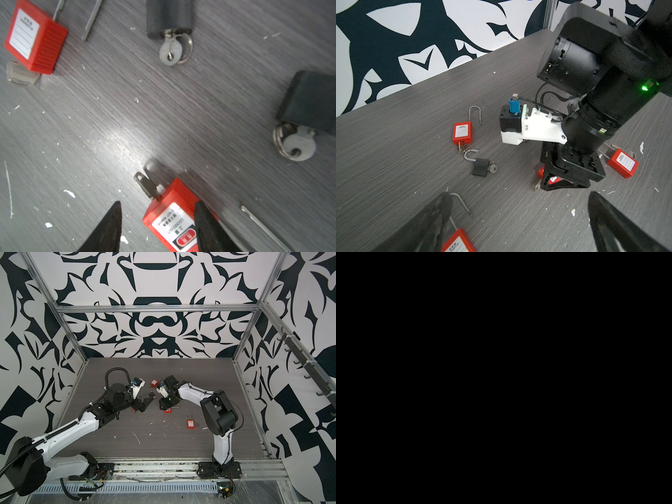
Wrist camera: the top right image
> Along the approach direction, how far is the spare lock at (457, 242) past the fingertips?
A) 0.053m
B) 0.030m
A
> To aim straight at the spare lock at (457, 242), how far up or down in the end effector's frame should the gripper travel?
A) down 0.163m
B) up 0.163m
A
